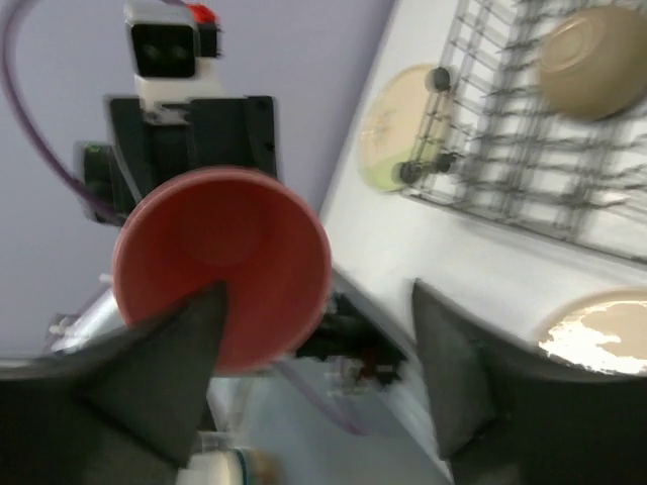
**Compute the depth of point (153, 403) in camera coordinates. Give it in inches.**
About 4 in.

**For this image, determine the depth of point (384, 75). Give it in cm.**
About 74 cm.

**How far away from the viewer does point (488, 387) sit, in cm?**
About 7 cm.

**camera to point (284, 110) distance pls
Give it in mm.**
About 763 mm.

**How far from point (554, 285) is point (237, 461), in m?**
About 0.64 m.

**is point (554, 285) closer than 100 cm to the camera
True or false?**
True.

